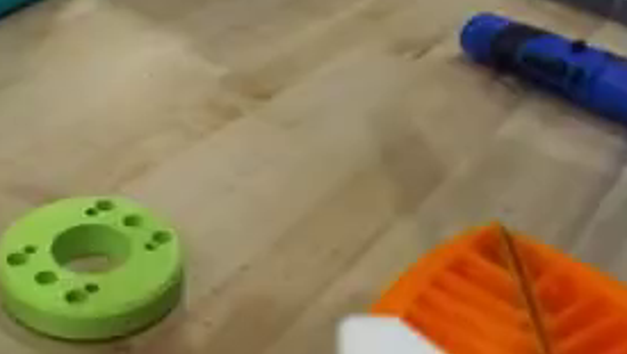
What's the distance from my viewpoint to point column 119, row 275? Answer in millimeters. 384 mm
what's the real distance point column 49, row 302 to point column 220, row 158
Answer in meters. 0.174 m
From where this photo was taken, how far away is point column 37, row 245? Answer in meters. 0.393 m
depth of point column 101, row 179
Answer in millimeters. 477 mm
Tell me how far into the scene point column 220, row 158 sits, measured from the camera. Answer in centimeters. 51.3 cm
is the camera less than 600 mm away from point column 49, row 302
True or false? true
